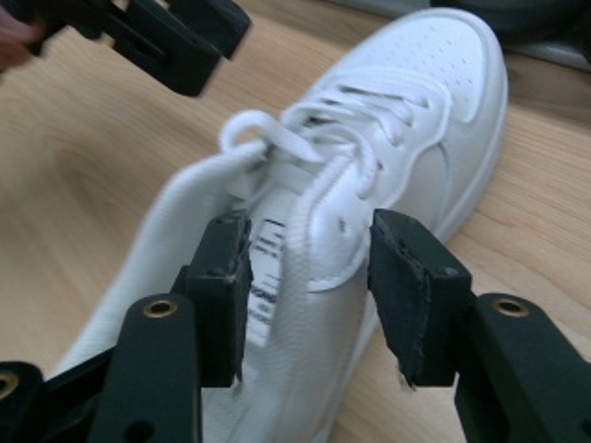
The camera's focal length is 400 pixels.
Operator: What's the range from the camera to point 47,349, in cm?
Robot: It's about 21.7 cm away.
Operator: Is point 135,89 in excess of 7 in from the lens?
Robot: yes
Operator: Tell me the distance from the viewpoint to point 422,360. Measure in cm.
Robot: Looks like 7.4 cm.
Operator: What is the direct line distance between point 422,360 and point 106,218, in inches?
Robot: approx 9.4 in
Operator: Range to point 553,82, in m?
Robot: Roughly 0.236 m.
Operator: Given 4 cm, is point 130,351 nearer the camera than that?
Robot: no
